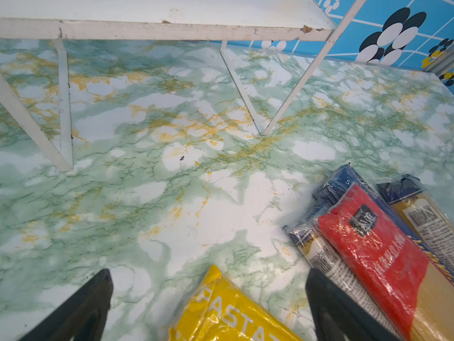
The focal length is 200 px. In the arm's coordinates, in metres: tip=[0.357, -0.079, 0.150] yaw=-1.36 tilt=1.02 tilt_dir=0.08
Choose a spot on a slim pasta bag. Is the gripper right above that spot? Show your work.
Slim pasta bag: at (424, 307)
Spot straight below the gripper: (178, 287)
Offset right in the image ≈ 0.237 m
Offset up in the image ≈ -0.019 m
Image right, in the arm's axes = (cos(yaw), sin(yaw)) = (cos(-1.36), sin(-1.36)) = (0.209, -0.978)
Image up, in the arm's axes = (-sin(yaw), cos(yaw)) = (0.978, 0.209)
Move = offset right × image right + offset up × image up = 0.237 × (0.209, -0.978) + (-0.019) × (0.978, 0.209) = (0.031, -0.236) m
New position = tip + move = (0.357, -0.079) + (0.031, -0.236) = (0.388, -0.315) m
Length of the move = √(0.031² + (-0.236)²) = 0.238 m
Lined up (within 0.02 m)? 0.238 ≥ 0.02, so no
